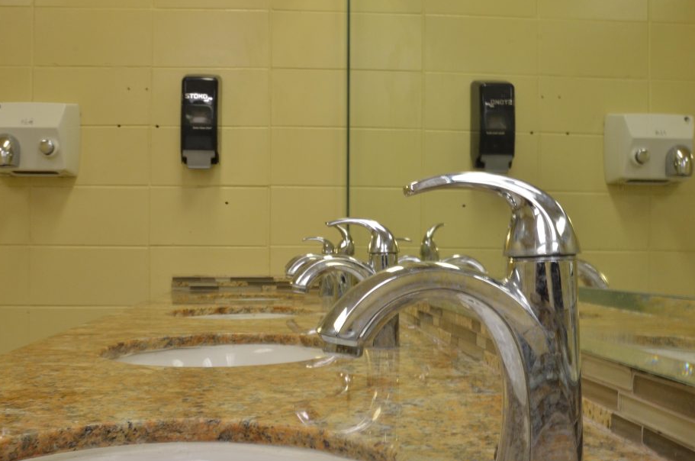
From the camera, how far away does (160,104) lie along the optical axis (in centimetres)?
233

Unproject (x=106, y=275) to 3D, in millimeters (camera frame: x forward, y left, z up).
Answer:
(2309, 790, -146)

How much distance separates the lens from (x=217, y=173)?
234 cm

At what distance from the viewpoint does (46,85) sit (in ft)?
7.52

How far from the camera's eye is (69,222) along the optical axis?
7.54ft

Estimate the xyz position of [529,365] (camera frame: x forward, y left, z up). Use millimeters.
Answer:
(474, -118, -88)

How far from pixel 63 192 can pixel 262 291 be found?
723 millimetres

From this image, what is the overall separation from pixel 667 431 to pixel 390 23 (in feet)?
4.53

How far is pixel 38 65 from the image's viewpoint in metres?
2.30

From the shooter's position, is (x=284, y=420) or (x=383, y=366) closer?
(x=284, y=420)

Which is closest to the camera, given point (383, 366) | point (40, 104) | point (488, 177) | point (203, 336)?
point (488, 177)

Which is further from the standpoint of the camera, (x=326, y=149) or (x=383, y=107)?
(x=326, y=149)

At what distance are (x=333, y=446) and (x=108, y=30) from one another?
6.74 ft

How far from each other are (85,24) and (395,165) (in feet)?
4.08

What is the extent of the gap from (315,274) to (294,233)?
1459 mm

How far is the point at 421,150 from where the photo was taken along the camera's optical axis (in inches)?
57.5

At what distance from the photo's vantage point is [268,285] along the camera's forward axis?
232 cm

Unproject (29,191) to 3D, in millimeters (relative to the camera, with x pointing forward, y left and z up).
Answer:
(2283, 1036, 128)

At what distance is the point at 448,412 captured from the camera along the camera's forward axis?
693mm

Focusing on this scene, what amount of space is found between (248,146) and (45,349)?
137cm

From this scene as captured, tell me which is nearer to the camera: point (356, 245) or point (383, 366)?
point (383, 366)

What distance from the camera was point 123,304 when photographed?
7.59 ft

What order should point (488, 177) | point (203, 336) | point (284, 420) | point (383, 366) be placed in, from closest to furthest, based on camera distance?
point (488, 177)
point (284, 420)
point (383, 366)
point (203, 336)
